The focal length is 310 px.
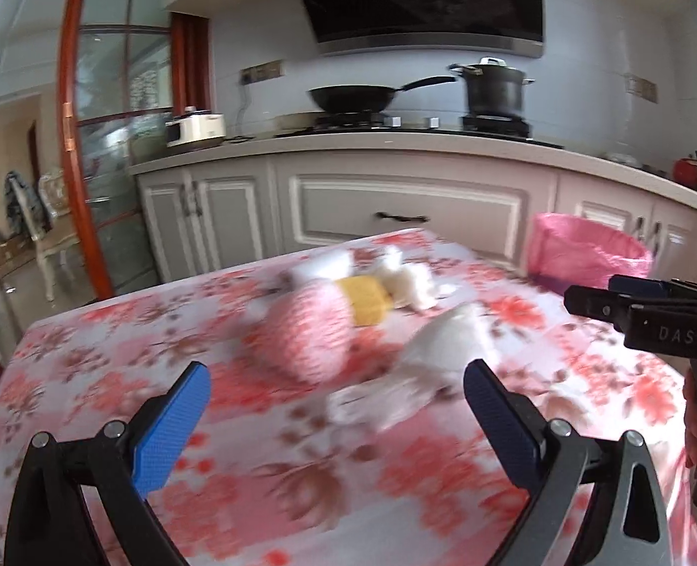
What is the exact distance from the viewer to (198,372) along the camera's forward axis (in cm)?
10.3

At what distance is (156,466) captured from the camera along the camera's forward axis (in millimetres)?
65

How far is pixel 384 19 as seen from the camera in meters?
0.81

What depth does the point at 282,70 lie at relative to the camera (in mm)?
1175

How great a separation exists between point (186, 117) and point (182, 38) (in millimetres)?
647

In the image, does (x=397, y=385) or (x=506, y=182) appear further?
(x=506, y=182)

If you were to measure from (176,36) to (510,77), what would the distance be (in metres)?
1.63

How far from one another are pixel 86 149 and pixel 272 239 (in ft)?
3.38

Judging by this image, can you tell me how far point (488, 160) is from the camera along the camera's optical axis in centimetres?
59.3

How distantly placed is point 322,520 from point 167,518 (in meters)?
0.11

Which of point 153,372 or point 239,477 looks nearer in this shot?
point 239,477

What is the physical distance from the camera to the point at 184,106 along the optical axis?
1.30m

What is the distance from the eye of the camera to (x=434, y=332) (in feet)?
0.75

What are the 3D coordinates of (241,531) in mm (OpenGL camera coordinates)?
(-65, -158, -139)

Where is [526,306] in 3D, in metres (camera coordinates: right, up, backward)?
(0.233, -0.031, -0.356)

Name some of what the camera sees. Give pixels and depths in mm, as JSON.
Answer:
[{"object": "kitchen cabinets", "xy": [409, 214], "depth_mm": 730}]

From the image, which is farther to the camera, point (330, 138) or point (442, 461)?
point (330, 138)

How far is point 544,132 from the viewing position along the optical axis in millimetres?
911
